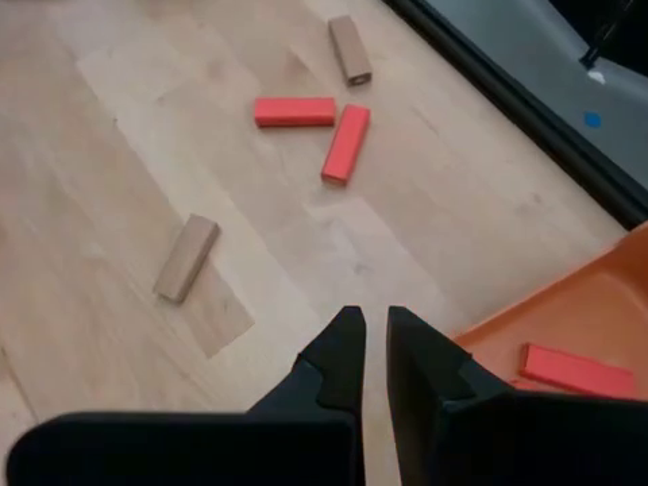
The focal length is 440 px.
From the camera, how far is the orange tray at (644, 311) (cm)? Format: JSON
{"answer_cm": 34.3}
Guess how far the point at (64, 363) is from the lens. Give it in cm. Format: JSON
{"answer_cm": 36.4}
Is the point at (193, 203) or the point at (316, 407) the nearer one? Format: JSON
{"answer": "point at (316, 407)"}
